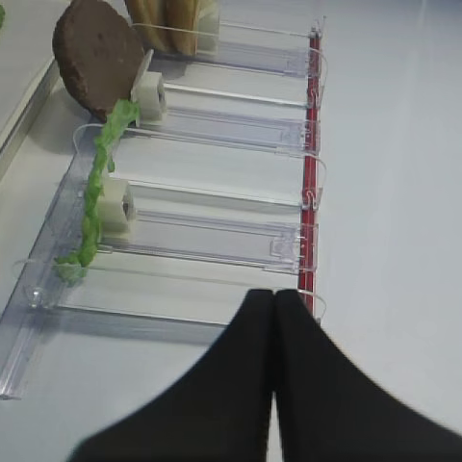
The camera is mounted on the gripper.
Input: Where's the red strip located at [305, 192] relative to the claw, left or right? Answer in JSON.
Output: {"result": "right"}
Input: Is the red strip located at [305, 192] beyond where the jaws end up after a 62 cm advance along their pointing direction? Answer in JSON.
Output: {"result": false}
